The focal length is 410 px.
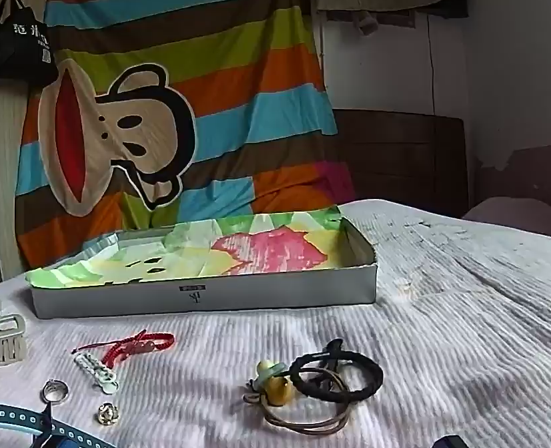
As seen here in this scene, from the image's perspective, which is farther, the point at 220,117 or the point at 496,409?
the point at 220,117

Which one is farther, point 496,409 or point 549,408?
point 496,409

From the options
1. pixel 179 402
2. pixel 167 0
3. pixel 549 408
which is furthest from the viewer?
pixel 167 0

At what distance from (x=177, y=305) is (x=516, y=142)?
153.6 cm

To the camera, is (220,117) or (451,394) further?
(220,117)

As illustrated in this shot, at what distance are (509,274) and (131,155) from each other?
149.0cm

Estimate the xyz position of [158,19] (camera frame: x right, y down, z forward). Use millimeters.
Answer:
(-507, -977, 1685)

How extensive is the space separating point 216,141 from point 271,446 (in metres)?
1.541

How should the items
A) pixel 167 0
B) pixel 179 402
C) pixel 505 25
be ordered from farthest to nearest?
pixel 167 0 → pixel 505 25 → pixel 179 402

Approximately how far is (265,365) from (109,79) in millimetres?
1729

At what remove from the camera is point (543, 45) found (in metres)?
1.131

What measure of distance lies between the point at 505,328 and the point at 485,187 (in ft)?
5.378

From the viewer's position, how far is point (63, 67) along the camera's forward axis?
4.934 feet

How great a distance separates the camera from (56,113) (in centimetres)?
148.1

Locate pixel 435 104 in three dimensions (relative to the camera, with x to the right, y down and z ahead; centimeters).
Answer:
(74.4, -59.6, 178.9)

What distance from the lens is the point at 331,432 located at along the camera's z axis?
0.193 m

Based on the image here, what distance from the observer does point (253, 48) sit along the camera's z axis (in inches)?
67.74

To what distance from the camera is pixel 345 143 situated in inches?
70.49

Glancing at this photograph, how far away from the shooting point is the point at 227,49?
5.653ft

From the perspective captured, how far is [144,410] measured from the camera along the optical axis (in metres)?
0.236

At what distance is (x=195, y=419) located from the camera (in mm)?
219

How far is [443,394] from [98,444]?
20.1cm

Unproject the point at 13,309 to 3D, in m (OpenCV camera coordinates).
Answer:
(-0.270, 0.075, 0.355)
